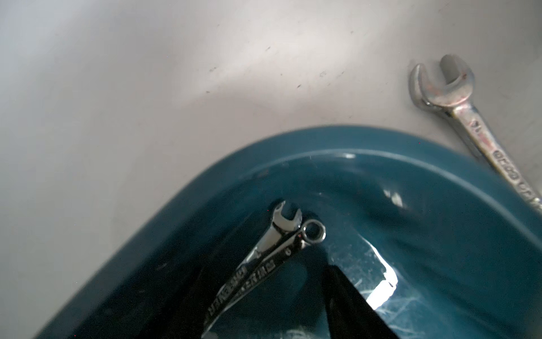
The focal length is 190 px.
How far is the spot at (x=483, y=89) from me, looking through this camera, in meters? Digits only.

0.099

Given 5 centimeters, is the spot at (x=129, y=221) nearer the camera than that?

no

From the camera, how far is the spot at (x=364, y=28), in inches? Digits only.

4.0

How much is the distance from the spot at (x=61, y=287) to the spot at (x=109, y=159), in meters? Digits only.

0.069

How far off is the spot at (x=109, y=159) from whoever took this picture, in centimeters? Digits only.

10.5

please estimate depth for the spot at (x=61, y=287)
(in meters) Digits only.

0.102

